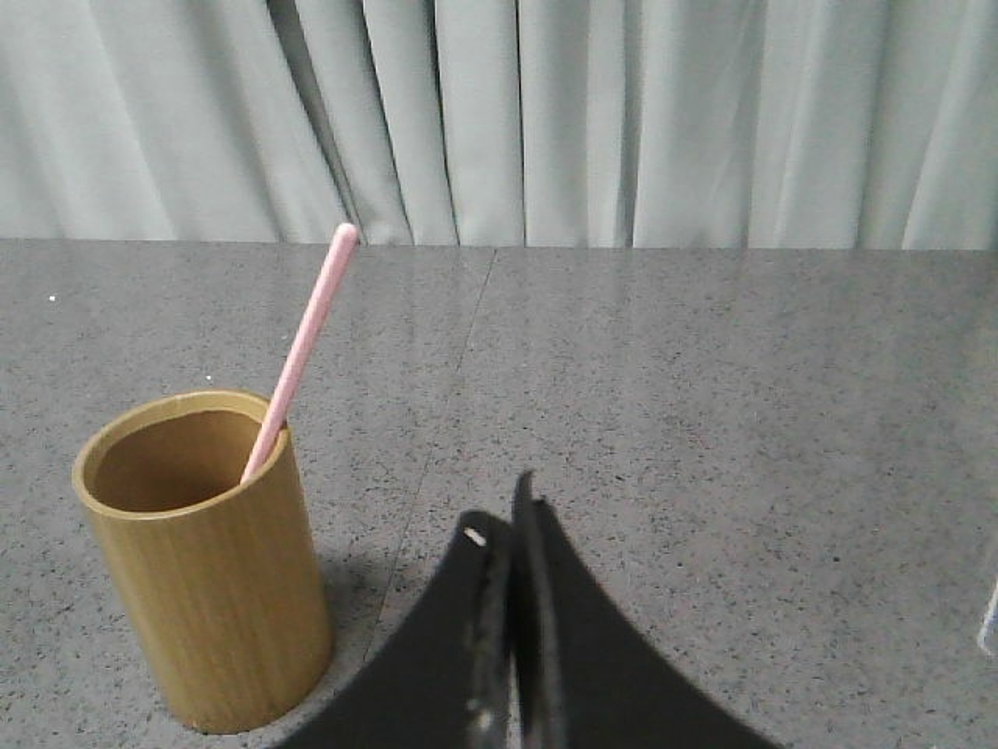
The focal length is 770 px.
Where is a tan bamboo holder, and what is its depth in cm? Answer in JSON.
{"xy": [208, 585], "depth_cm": 29.4}
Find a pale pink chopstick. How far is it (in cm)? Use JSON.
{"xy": [300, 353], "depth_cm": 30.2}
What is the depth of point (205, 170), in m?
0.793
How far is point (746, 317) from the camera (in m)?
0.647
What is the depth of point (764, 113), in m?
0.702
